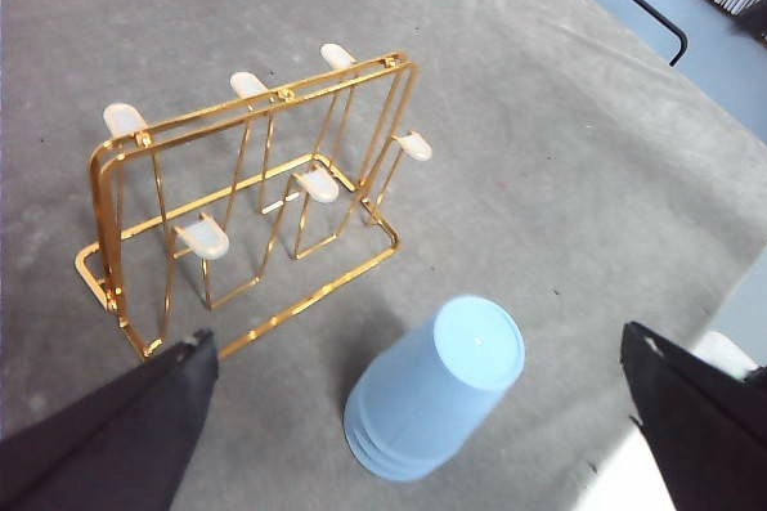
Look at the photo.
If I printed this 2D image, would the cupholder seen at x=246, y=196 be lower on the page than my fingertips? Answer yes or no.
No
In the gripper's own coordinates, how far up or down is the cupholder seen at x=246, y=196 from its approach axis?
10.7 centimetres down
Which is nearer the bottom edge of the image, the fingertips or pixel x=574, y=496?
Pixel x=574, y=496
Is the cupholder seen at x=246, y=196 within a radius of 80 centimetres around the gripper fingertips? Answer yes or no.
Yes
